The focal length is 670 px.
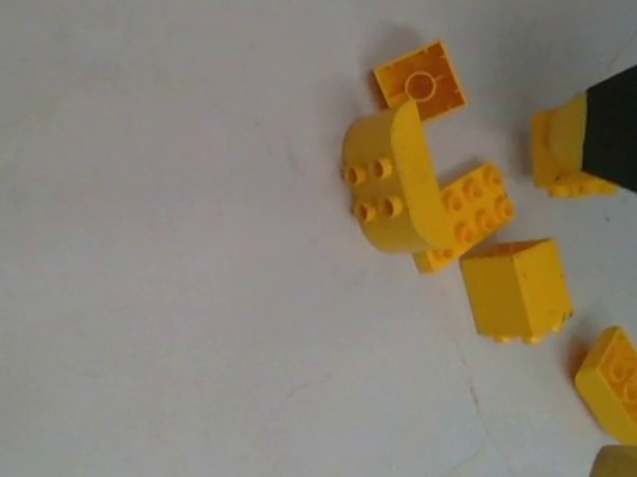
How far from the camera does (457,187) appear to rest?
1.055ft

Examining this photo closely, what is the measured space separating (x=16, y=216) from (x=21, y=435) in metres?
0.071

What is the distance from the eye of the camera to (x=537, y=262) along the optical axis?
0.316m

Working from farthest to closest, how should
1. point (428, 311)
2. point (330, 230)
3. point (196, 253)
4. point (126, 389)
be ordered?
point (428, 311) > point (330, 230) > point (196, 253) > point (126, 389)

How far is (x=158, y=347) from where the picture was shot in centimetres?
23.5

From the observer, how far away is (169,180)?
0.800 ft

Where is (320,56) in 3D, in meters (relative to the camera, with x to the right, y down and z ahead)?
(0.000, -0.079, 0.292)

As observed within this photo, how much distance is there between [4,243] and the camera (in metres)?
0.206

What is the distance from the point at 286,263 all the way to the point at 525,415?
0.527 feet

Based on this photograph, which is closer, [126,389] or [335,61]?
[126,389]

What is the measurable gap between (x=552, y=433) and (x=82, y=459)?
0.247m

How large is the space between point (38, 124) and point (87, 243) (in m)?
0.044

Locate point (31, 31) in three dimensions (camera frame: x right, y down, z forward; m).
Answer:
(-0.098, -0.071, 0.218)

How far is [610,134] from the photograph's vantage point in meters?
0.296

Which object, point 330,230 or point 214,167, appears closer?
point 214,167

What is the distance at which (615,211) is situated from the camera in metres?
0.414

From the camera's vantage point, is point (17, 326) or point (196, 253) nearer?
point (17, 326)

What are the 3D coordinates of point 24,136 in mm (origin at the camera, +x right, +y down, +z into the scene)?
(-98, -34, 213)

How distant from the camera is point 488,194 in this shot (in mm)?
333

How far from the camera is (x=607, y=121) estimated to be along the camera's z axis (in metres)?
0.299

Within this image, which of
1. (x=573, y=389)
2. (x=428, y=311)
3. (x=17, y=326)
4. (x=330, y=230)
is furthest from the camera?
(x=573, y=389)

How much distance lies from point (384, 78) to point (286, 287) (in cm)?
10.6

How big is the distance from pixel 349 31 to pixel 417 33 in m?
0.043
